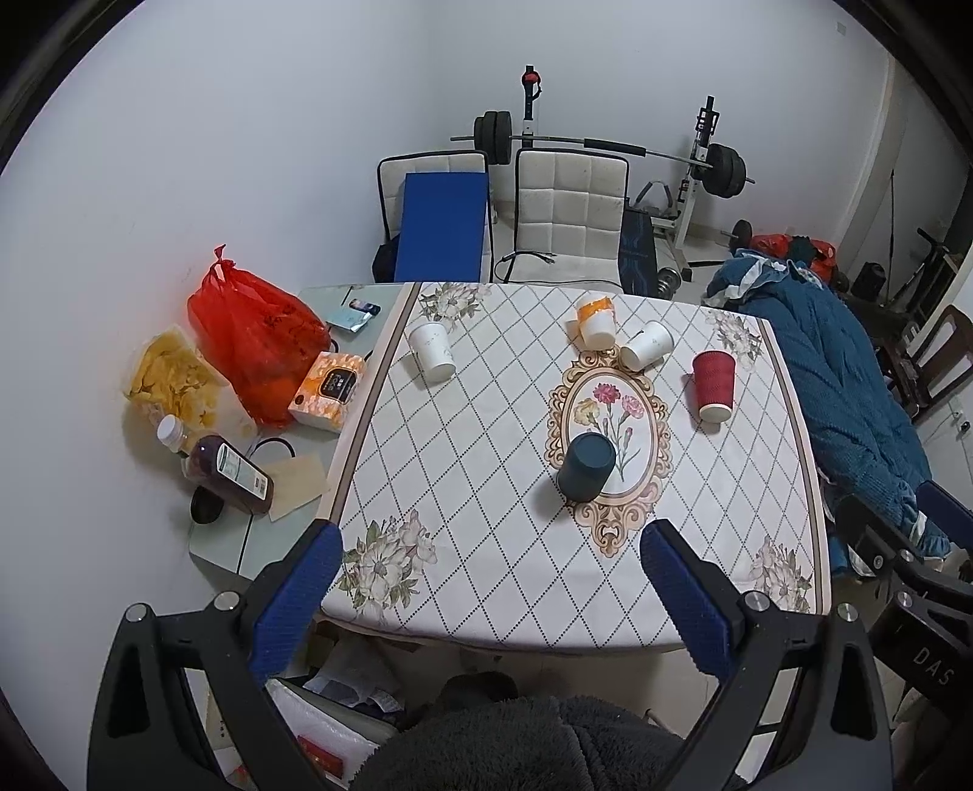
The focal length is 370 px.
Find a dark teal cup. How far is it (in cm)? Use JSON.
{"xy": [587, 466], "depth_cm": 45.1}
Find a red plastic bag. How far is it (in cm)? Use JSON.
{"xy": [256, 341], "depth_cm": 54.7}
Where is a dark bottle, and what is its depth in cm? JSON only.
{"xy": [228, 472], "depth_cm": 43.7}
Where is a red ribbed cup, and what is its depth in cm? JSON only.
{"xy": [713, 384], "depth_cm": 55.6}
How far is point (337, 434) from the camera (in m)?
0.61
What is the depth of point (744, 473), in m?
0.53
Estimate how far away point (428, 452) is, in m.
0.59
